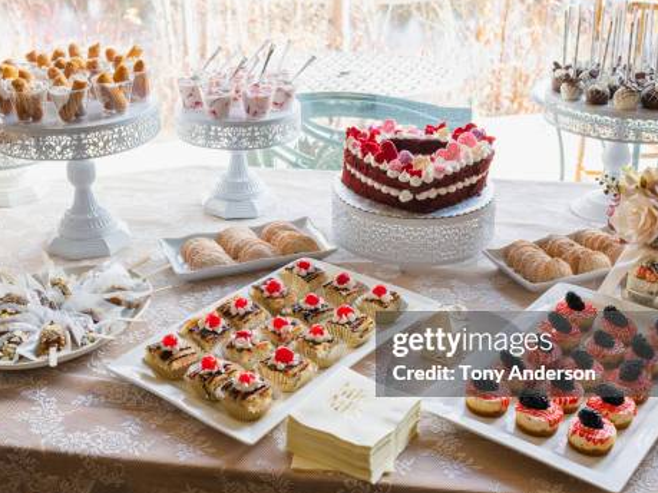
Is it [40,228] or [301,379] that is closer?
[301,379]

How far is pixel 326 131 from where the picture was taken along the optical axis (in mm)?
2855

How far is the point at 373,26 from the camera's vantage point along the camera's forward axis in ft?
15.4

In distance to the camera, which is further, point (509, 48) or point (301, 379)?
point (509, 48)

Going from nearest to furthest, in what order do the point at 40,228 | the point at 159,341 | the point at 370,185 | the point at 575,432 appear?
the point at 575,432, the point at 159,341, the point at 370,185, the point at 40,228

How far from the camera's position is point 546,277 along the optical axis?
1772 millimetres

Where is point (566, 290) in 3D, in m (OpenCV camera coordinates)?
(0.49, 0.09, 1.70)

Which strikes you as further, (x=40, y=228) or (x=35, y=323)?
(x=40, y=228)

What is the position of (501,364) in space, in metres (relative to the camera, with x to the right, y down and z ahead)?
(0.30, 0.21, 1.46)

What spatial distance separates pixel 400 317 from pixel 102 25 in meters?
3.45

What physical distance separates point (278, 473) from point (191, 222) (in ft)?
3.23

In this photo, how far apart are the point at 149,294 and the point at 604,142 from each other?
136 centimetres

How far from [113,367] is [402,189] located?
0.69 m

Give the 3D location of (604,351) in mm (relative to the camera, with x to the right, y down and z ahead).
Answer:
(493, 189, 1489)

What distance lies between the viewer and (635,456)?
4.18 feet

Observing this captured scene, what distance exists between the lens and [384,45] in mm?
4761

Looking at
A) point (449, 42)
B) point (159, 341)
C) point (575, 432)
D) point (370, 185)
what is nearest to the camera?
point (575, 432)

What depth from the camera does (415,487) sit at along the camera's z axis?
1254mm

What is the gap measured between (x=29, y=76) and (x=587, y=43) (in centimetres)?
371

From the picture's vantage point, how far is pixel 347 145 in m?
1.84

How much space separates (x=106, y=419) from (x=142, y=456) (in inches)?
4.9

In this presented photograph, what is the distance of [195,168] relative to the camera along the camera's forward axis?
250 cm

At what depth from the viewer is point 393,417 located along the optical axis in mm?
1297
